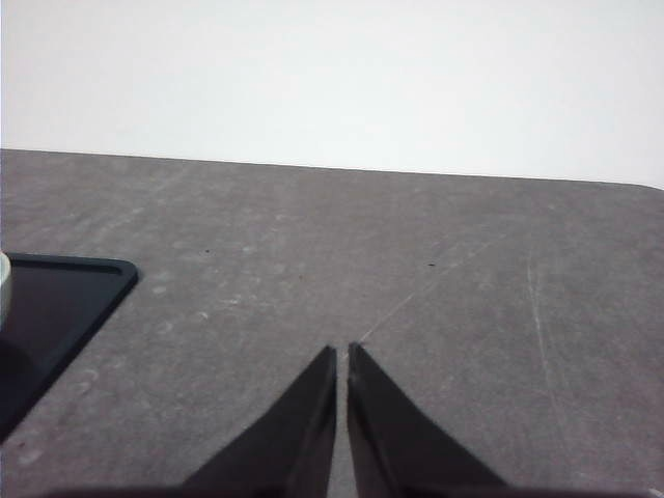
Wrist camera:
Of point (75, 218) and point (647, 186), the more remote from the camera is point (647, 186).
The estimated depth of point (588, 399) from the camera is 0.313 meters.
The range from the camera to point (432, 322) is 0.382 meters.
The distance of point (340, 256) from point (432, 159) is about 0.311 meters.
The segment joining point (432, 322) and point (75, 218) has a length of 0.408 meters.
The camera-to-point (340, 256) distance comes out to 0.473 meters.
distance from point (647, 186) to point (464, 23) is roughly 0.374 meters
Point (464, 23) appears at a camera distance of 0.627 meters.
